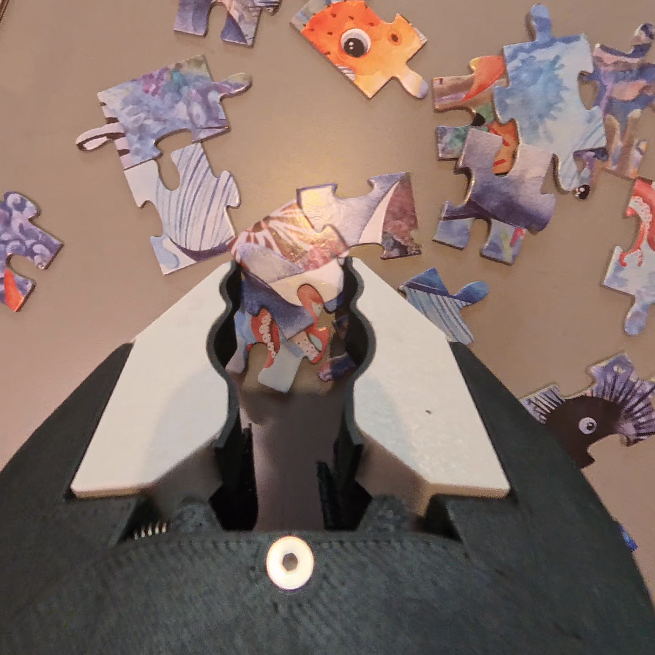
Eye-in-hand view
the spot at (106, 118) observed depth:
5.6 in.
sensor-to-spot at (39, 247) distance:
5.6 in.
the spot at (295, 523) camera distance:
6.1 in.
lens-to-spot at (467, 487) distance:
2.6 in.
